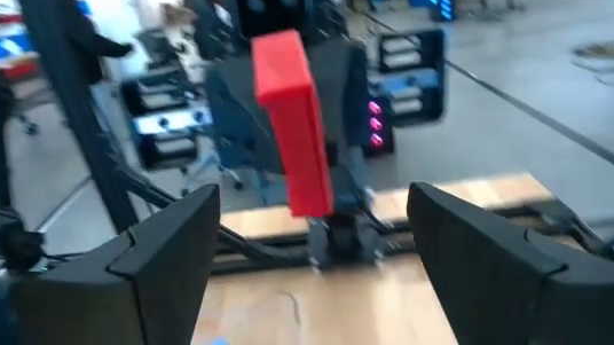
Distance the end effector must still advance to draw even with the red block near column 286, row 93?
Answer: About 1.5 cm.
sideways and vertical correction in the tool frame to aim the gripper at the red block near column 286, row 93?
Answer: Left 1.0 cm, then up 2.8 cm.
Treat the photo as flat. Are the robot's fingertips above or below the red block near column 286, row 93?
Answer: Below.
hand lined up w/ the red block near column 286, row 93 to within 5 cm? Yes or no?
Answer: Yes.
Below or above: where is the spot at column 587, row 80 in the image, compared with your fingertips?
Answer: Above.
